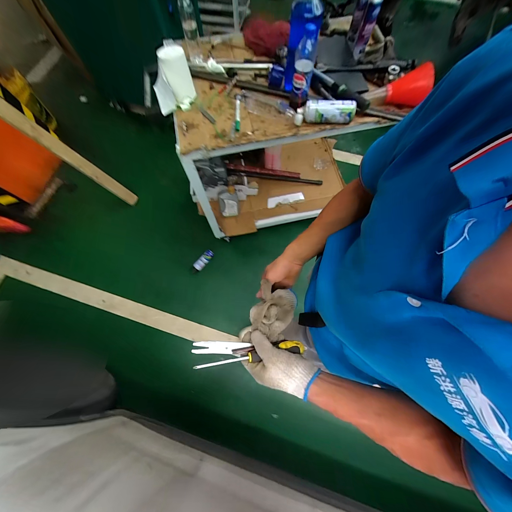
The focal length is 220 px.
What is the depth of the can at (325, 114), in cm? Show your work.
Opposite edges: (296, 112), (356, 111)
True span parallel to the image plane ≈ 20.4 cm
Span in the image = √((356 - 296)² + (112 - 111)²) = 60 px
Depth = focal length × true span / span in the image = 220 × 20.4 / 60 = 74.8 cm
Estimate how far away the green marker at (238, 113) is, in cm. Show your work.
Opposite edges: (237, 99), (237, 132)
True span parallel to the image plane ≈ 11.7 cm
Span in the image = 132 - 99 = 33 px
Depth = focal length × true span / span in the image = 220 × 11.7 / 33 = 78.0 cm
